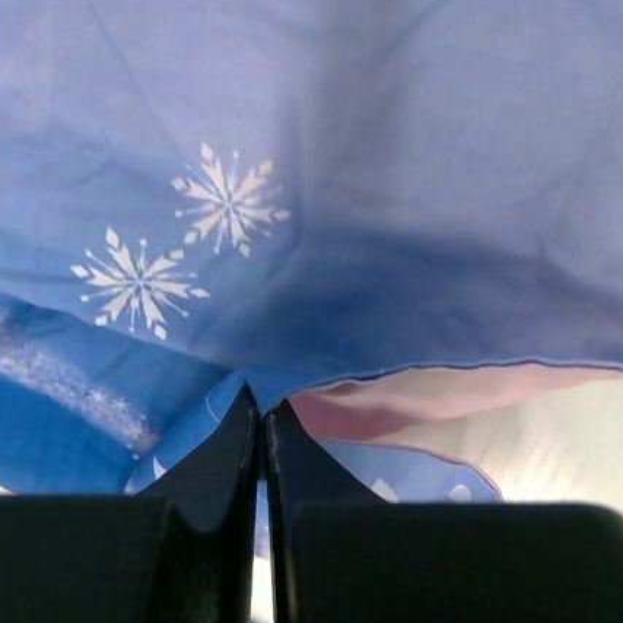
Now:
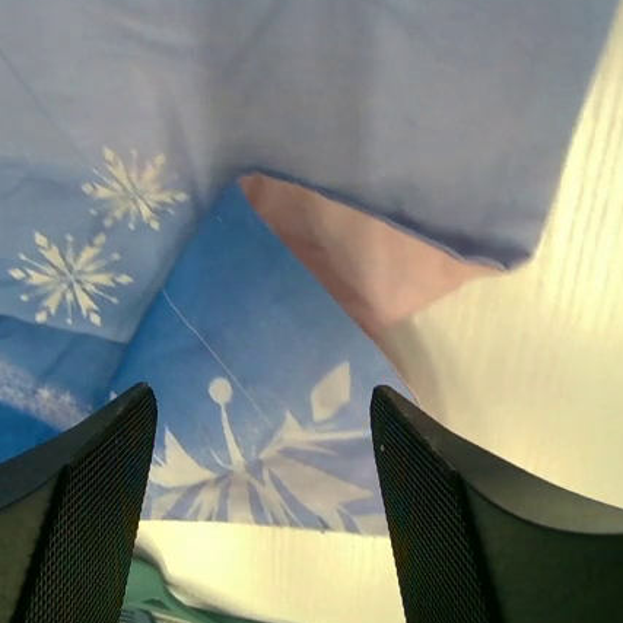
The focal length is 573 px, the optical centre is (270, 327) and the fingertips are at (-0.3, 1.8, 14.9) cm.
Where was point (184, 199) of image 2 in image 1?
[285, 218]
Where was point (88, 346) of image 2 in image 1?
[149, 355]
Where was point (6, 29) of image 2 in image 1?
out of view
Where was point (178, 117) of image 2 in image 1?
[295, 117]
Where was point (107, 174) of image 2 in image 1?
[202, 173]
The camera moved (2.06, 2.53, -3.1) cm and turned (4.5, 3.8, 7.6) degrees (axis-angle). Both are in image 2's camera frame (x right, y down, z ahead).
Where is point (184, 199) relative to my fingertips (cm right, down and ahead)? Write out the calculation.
Match in image 1: (285, 218)
Lens distortion: small
With the camera's turn undone = (285, 218) rotated by (-4.5, -3.8, -7.6) degrees = (236, 265)
Disparity in y = 265 - 199 = 66 px
Pixels from centre = 265 - 327 = -62 px
Depth = (focal length * move down - pixels from centre * move ahead) / disparity = (573 * 2.53 - (-62) * (-3.1)) / 66 = (1449.69 - 192.2) / 66 = 1257.49 / 66 = 19.1 cm
Right of the camera = (x - centre x) * depth / focal length = (184 - 270) * 19.1 / 573 = -2.9 cm
Down from the camera = (y - centre y) * depth / focal length = (199 - 327) * 19.1 / 573 = -4.3 cm
From the fingertips = (right, down, depth) - fingertips = (-2.9, -4.3, 19.1) - (-0.3, 1.8, 14.9) = (-2.6, -6.1, 4.2) cm
Would closing now pinch that exact spot? no
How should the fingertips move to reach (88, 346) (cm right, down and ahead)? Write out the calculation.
Match in image 1: (149, 355)
Lens distortion: small
With the camera's turn undone = (149, 355) rotated by (-4.5, -3.8, -7.6) degrees = (116, 420)
Disparity in y = 420 - 346 = 74 px
Pixels from centre = 420 - 327 = 93 px
Depth = (focal length * move down - pixels from centre * move ahead) / disparity = (573 * 2.53 - 93 * (-3.1)) / 74 = (1449.69 - (-288.3)) / 74 = 1737.99 / 74 = 23.5 cm
Right of the camera = (x - centre x) * depth / focal length = (88 - 270) * 23.5 / 573 = -7.5 cm
Down from the camera = (y - centre y) * depth / focal length = (346 - 327) * 23.5 / 573 = 0.8 cm
From the fingertips = (right, down, depth) - fingertips = (-7.5, 0.8, 23.5) - (-0.3, 1.8, 14.9) = (-7.2, -1.0, 8.6) cm
Would closing now pinch that exact spot? no
